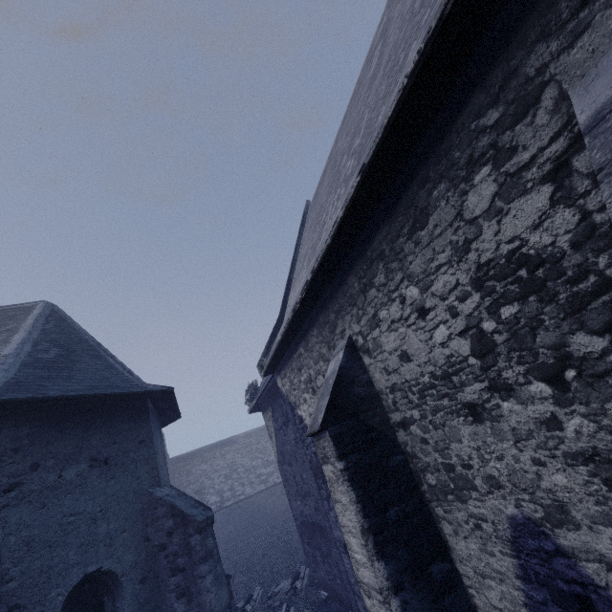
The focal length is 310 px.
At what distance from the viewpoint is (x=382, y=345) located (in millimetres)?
4242

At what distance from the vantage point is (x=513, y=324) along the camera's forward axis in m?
2.59

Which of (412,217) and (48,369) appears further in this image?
(48,369)

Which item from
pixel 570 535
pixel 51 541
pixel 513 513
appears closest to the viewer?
pixel 570 535

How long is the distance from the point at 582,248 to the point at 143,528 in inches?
346

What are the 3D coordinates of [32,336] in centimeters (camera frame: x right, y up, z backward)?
(-718, -79, -805)

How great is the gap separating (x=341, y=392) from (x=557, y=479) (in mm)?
2450

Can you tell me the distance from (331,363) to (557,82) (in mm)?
4208

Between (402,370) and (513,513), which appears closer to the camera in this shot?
(513,513)

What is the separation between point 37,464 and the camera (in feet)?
19.1

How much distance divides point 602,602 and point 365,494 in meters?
2.14

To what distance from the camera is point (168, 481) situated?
31.0 ft

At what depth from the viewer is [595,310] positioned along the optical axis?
2084 millimetres

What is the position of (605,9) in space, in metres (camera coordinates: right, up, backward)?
(1.75, 1.74, -1.79)

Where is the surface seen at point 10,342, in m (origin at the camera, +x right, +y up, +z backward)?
(-7.11, -0.88, -7.35)

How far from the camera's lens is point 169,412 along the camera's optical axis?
10281mm

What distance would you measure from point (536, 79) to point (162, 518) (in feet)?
30.0

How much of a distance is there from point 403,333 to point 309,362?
10.4 feet

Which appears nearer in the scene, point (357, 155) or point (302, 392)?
point (357, 155)

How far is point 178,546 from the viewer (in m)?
6.55

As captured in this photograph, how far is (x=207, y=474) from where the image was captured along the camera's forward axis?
31.3m

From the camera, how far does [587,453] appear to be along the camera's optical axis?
228 centimetres

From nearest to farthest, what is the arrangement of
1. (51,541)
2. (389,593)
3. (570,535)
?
(570,535) → (389,593) → (51,541)
